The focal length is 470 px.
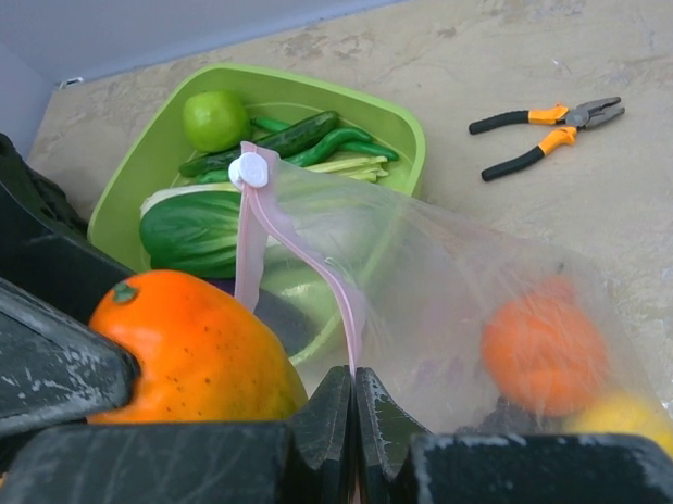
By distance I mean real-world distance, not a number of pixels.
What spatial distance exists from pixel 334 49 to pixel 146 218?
324 millimetres

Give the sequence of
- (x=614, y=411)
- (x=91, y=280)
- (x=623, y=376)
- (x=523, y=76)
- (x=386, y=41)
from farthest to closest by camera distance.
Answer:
(x=386, y=41) → (x=523, y=76) → (x=623, y=376) → (x=614, y=411) → (x=91, y=280)

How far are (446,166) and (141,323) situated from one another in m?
0.417

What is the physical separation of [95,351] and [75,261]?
75 mm

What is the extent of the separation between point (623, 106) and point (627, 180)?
7.4 centimetres

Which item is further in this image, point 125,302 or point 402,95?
point 402,95

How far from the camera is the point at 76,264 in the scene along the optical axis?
0.173m

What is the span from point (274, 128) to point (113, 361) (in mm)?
502

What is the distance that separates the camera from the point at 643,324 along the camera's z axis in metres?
0.365

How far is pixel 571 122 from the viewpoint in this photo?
44.0 cm

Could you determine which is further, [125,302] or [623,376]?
[623,376]

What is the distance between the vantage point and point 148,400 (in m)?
0.115

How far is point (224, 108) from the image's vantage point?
1.827 ft

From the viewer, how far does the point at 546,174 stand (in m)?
0.443

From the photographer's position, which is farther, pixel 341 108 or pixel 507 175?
pixel 341 108

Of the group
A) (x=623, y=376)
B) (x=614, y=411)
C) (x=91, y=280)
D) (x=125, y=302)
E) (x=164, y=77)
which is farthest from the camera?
(x=164, y=77)

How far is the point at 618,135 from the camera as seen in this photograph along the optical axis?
0.429m

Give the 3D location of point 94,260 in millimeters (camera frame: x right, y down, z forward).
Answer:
(-87, 3, 173)

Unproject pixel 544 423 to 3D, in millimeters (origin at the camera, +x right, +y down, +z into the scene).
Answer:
(138, 114, 303)

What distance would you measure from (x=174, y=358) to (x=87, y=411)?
0.86 inches

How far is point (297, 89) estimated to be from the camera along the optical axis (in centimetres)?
52.5

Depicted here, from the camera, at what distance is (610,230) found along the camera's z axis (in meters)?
0.401

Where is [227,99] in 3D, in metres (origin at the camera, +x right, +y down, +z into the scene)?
(-0.126, -0.178, 0.561)
